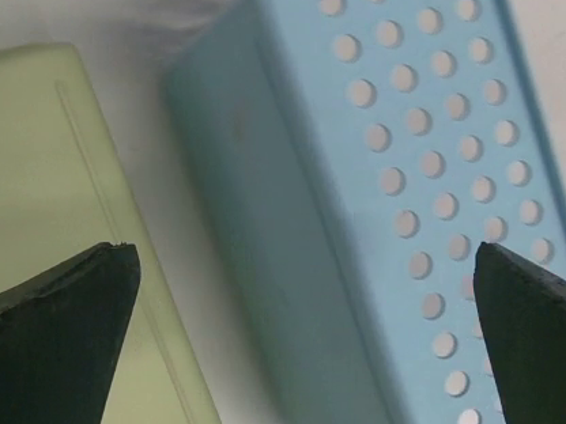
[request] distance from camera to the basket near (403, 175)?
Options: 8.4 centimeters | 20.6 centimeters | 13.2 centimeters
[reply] 20.6 centimeters
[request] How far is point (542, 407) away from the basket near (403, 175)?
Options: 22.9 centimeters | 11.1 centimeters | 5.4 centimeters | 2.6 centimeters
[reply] 11.1 centimeters
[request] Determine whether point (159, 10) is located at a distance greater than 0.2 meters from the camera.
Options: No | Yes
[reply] Yes
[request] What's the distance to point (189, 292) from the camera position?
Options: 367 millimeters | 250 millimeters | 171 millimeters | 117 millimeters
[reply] 367 millimeters
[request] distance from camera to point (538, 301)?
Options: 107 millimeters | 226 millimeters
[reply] 107 millimeters
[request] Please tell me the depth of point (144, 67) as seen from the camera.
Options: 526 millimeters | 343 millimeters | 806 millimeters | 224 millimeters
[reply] 343 millimeters
